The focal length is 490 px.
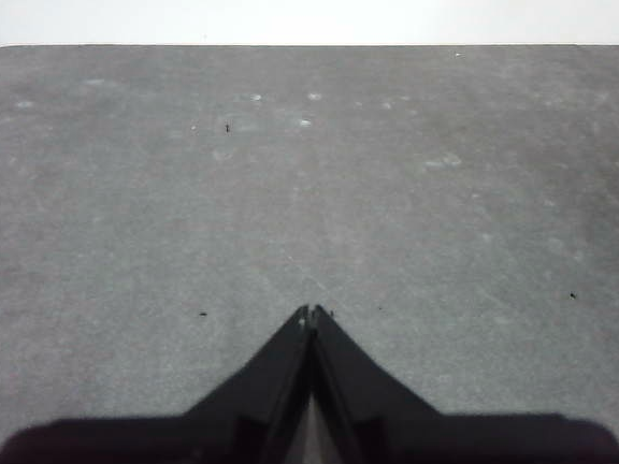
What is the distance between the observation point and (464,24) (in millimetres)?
710

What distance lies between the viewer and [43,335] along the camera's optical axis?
262 mm

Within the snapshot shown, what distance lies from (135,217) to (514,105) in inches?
16.36

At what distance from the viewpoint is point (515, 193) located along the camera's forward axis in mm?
390

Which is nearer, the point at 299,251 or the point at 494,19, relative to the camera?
the point at 299,251

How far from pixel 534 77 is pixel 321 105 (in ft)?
0.938

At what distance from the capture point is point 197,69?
612 mm

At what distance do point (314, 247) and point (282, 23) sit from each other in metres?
0.476

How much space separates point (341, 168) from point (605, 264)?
0.678 ft

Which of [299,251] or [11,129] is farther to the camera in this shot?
[11,129]

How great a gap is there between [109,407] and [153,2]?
0.596 meters

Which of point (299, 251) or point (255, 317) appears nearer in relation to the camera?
point (255, 317)

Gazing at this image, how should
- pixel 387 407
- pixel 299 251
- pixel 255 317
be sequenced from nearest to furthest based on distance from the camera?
pixel 387 407 → pixel 255 317 → pixel 299 251

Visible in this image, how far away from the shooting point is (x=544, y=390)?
24.3 centimetres

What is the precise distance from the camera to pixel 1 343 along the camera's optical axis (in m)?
0.258

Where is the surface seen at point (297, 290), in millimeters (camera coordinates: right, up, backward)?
(-7, -36, -296)

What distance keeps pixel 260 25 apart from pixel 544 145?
426 mm

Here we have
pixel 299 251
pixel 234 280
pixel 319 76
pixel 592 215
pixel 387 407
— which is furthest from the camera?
pixel 319 76

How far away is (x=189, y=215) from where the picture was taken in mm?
355

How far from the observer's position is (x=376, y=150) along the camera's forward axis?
44.5 cm

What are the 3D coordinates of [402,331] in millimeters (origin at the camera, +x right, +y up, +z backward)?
(52, -55, -272)

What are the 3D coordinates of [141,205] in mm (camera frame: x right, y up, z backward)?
(-125, 20, -364)

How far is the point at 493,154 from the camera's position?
44.4 centimetres
